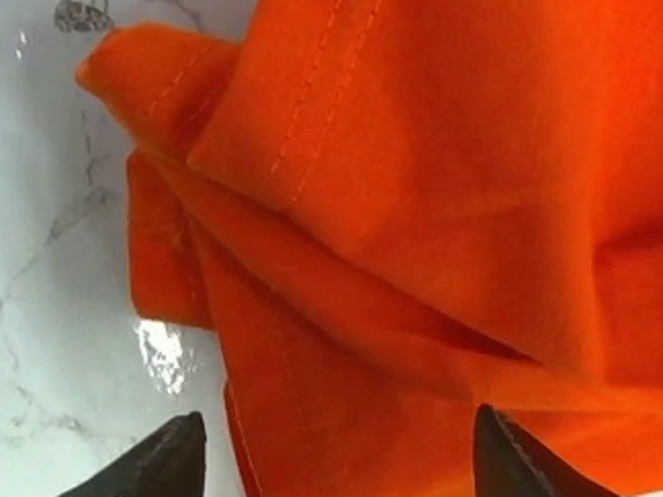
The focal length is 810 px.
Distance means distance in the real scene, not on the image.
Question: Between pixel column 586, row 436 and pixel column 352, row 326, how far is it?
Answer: A string stretched from pixel column 352, row 326 to pixel column 586, row 436 would measure 0.067 meters.

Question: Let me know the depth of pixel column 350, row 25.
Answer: From where the picture was taken, pixel column 350, row 25 is about 0.137 meters away.

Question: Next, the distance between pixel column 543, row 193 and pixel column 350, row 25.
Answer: In the real scene, pixel column 543, row 193 and pixel column 350, row 25 are separated by 0.043 meters, point to point.

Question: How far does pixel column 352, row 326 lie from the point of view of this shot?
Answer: Looking through the camera, pixel column 352, row 326 is about 0.147 meters away.

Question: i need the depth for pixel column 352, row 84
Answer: Pixel column 352, row 84 sits 0.138 meters from the camera.

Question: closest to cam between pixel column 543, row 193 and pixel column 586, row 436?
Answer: Between pixel column 586, row 436 and pixel column 543, row 193, the nearer to the camera turns out to be pixel column 543, row 193.

